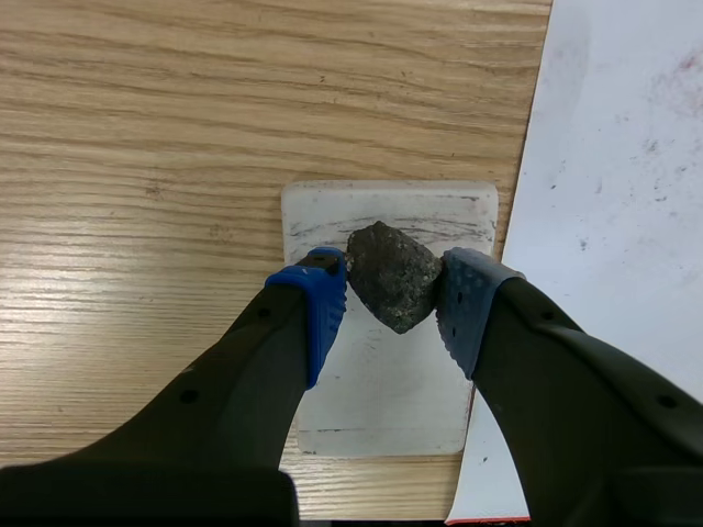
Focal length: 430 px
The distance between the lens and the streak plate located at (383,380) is 5.8 in.
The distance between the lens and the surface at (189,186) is 5.1 in.
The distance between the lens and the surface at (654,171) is 5.2 in.
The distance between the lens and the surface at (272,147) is 5.0 in.
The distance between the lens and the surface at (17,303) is 5.7 in.
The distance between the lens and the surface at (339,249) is 5.1 in.
